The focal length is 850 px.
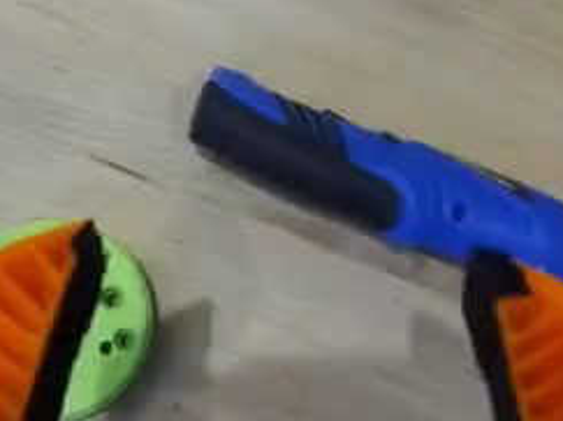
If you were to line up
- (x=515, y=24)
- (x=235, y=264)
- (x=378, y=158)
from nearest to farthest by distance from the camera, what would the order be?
(x=378, y=158)
(x=235, y=264)
(x=515, y=24)

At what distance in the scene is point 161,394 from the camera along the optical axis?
0.379m

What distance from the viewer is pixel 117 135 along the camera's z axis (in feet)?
1.328

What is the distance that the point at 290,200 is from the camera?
1.330 feet

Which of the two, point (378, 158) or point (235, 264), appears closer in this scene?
point (378, 158)

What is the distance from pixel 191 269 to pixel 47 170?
83mm

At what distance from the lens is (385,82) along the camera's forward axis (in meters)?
0.424

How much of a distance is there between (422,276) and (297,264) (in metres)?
0.060

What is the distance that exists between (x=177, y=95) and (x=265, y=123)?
67mm

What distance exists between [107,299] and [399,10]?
0.677 ft

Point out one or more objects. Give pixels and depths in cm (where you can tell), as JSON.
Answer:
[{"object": "blue screwdriver", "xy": [408, 193], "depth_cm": 36.2}, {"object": "green disc", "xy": [93, 308]}]

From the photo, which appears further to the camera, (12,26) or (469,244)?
(12,26)

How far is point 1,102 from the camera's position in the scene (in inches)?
15.86

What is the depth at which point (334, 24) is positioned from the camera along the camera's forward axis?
1.406ft

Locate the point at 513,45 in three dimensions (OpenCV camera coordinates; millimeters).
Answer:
(118, -85, 435)

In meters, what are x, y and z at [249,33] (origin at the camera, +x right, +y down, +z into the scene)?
(-0.016, -0.089, 0.423)

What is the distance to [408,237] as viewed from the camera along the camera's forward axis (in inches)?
14.54

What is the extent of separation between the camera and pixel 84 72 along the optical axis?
0.410 m
